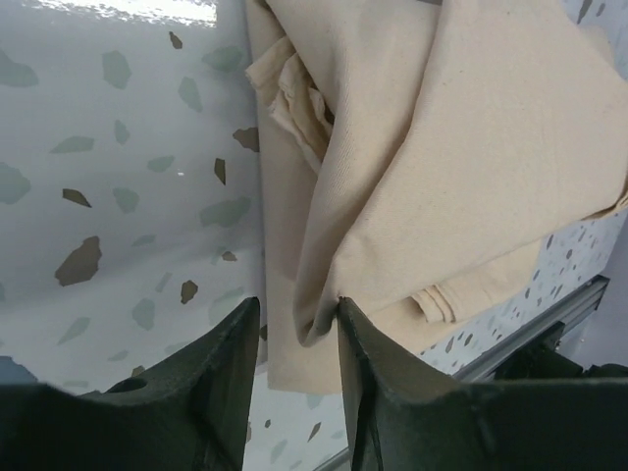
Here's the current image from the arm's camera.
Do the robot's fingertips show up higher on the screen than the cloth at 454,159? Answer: No.
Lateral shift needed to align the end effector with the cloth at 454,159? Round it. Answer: My estimate is 6 cm to the right.
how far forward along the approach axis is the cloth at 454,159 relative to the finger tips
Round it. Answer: 5 cm.
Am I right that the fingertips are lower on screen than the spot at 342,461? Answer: No.
